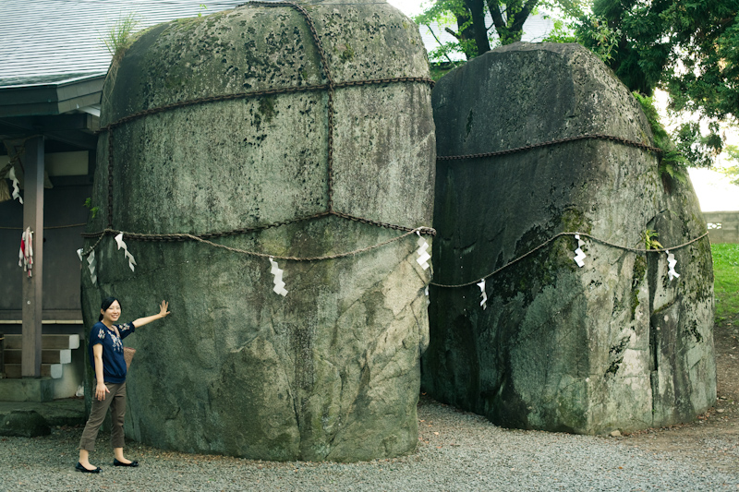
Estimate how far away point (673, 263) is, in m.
6.711
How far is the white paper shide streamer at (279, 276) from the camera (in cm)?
507.4
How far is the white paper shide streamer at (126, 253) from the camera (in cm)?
551.6
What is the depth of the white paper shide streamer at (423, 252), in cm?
546.5
